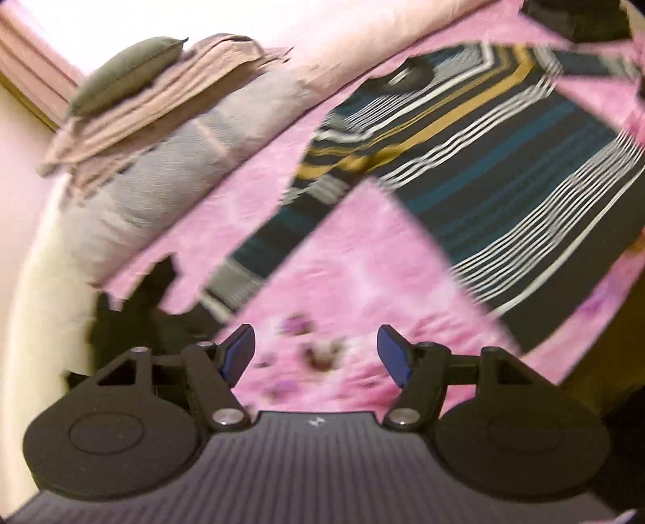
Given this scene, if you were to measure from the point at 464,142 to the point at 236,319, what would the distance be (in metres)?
0.493

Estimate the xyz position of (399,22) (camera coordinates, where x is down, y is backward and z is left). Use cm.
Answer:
(-66.7, -59.6, -20.8)

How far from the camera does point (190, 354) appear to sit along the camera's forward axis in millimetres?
93

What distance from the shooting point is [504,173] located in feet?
1.265

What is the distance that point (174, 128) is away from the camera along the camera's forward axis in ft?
2.186

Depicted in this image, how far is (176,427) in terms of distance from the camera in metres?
0.053

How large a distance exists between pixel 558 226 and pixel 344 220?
0.333m

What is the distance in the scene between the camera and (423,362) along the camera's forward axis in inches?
3.45

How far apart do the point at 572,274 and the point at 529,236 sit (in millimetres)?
81

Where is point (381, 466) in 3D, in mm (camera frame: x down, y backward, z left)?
(38, -47, -11)

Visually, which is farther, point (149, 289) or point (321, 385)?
point (149, 289)

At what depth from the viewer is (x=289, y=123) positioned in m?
0.684

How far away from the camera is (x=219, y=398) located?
0.069m

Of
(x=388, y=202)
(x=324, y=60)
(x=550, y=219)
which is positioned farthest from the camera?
(x=324, y=60)

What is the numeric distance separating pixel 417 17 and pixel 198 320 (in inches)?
36.79

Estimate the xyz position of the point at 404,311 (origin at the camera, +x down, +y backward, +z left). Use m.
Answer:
(0.059, -0.371, -0.103)

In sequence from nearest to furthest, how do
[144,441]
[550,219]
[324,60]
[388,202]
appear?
[144,441] < [550,219] < [388,202] < [324,60]

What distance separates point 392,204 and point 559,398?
419mm

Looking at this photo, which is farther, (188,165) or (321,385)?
(188,165)

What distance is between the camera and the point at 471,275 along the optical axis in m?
0.351

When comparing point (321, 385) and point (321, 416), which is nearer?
point (321, 416)

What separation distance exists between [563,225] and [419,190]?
0.232 m

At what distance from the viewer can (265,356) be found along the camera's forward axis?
16.88 inches
